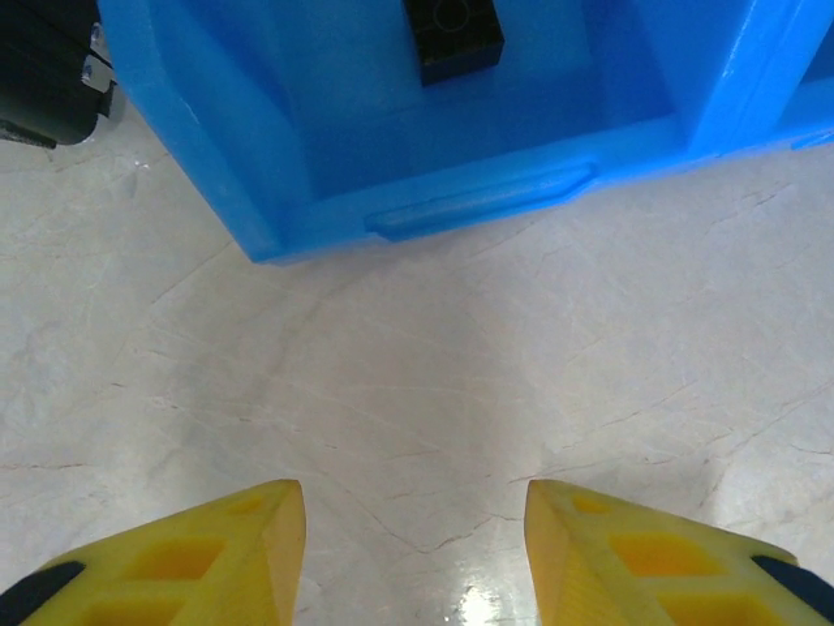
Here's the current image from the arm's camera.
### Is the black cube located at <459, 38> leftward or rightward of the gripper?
right

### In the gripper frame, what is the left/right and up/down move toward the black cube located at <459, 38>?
0.7 in right, then 3.2 in up

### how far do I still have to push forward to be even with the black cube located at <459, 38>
5.8 in

